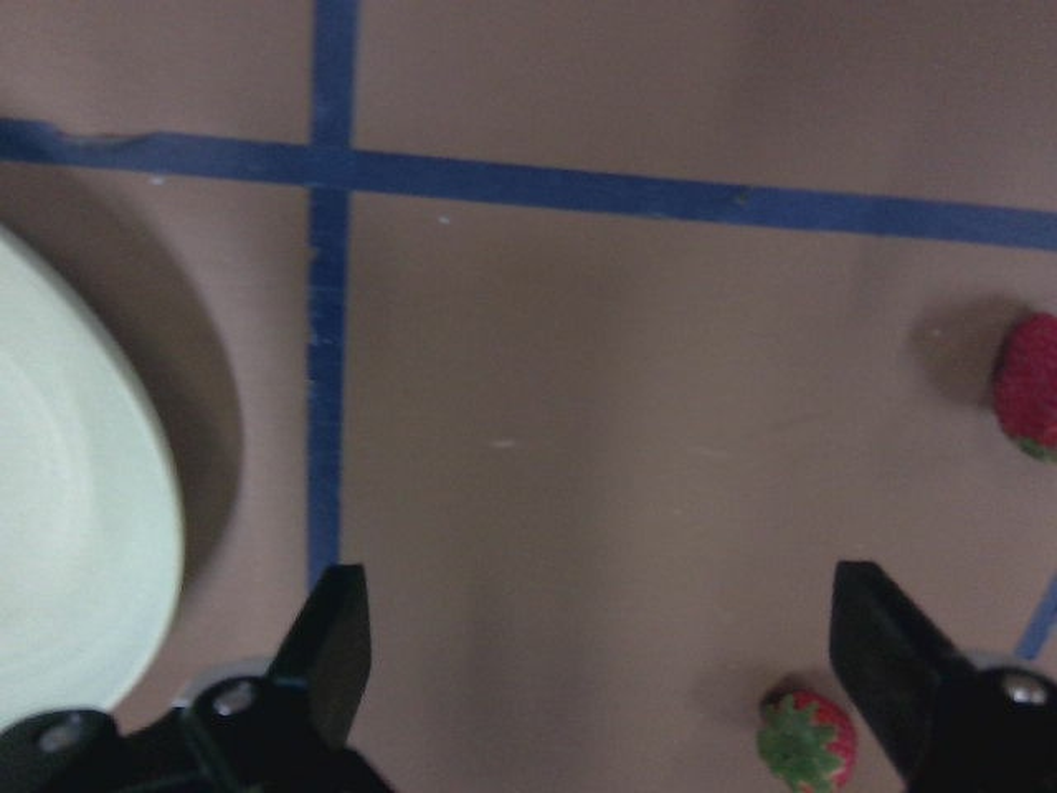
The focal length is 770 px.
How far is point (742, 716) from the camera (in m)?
0.273
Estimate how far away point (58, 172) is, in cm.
17.9
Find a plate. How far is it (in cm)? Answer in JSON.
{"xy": [90, 494], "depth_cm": 20.6}
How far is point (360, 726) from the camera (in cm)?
26.6
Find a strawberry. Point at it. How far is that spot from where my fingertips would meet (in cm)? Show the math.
Where the fingertips would meet: pixel (596, 582), depth ≈ 15.9 cm
Strawberry: pixel (805, 742), depth ≈ 25.1 cm
Ahead = object depth − fingertip depth = 25.1 − 15.9 = 9.2 cm
Right of the fingertips ≈ 7.4 cm
Down from the fingertips ≈ 7.5 cm
Distance = √(ahead² + right² + down²) = √(9.2² + 7.4² + 7.5²) = 14.0 cm
